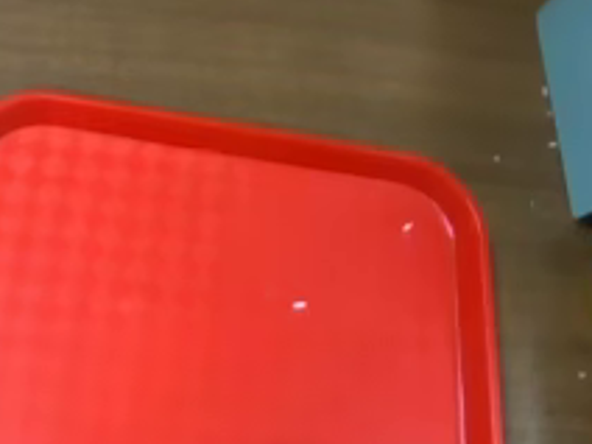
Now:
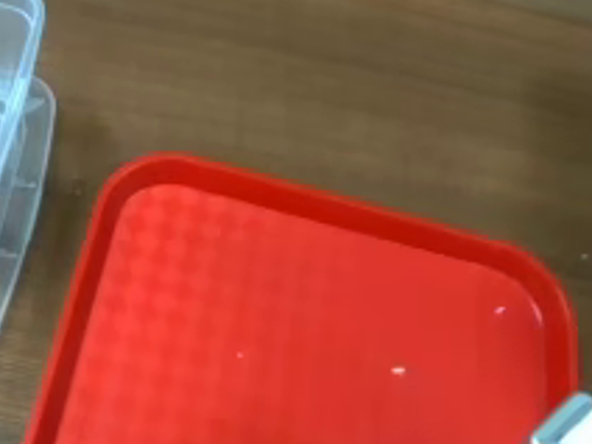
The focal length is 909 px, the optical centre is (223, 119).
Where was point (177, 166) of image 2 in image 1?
[42, 105]
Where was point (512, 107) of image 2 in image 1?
[414, 3]
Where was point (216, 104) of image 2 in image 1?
[86, 31]
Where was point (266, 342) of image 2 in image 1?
[153, 290]
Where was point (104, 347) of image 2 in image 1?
out of view
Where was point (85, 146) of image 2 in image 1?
out of view
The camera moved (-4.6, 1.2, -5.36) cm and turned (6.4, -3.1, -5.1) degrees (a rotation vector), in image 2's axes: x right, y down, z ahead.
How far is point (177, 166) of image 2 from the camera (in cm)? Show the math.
Match in image 1: (42, 105)
Lens distortion: small
Corrected for the turn = (42, 105) rotated by (-6.4, 3.1, 5.1) degrees = (90, 193)
Shift in x = 90 - 177 = -87 px
Pixels from centre = 90 - 223 = -133 px
Depth = (focal length * move right - pixels from centre * move ahead) / shift = (909 * (-4.6) - (-133) * (-5.36)) / (-87) = (-4181.4 - 712.88) / (-87) = -4894.28 / (-87) = 56.3 cm
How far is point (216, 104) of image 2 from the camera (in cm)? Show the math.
Match in image 1: (86, 31)
Lens distortion: small
Corrected for the turn = (86, 31) rotated by (-6.4, 3.1, 5.1) degrees = (140, 123)
Shift in x = 140 - 216 = -76 px
Pixels from centre = 140 - 223 = -83 px
Depth = (focal length * move right - pixels from centre * move ahead) / shift = (909 * (-4.6) - (-83) * (-5.36)) / (-76) = (-4181.4 - 444.88) / (-76) = -4626.28 / (-76) = 60.9 cm
